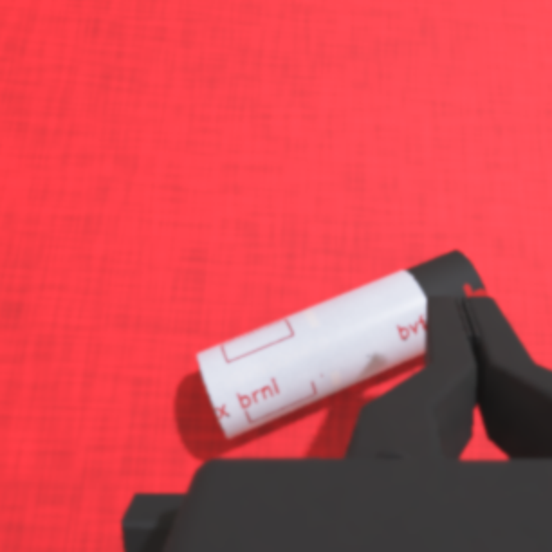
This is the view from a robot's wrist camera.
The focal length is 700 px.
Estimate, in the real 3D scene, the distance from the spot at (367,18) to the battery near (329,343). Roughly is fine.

around 107mm

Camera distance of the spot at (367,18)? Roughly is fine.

around 211mm

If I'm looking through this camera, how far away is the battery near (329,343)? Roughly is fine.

around 164mm

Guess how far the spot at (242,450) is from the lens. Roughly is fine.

around 179mm

